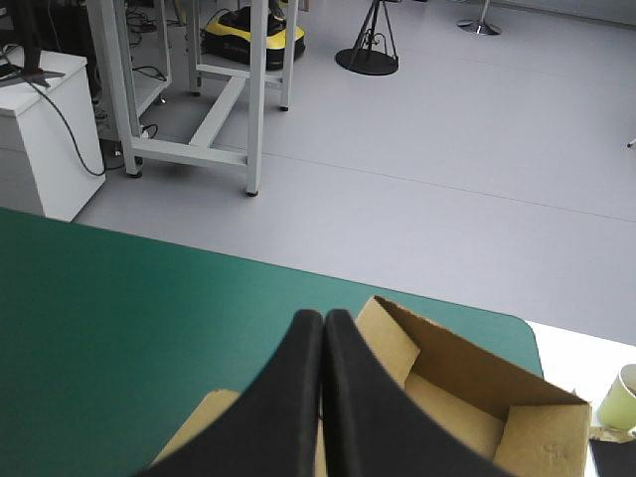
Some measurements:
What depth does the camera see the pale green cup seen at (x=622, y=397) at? 64.9cm
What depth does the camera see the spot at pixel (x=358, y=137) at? 220.6cm
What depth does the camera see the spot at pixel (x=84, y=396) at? 62.2cm
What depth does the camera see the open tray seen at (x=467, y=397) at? 66.8cm
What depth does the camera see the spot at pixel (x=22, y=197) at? 149.0cm
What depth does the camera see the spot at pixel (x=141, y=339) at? 69.7cm
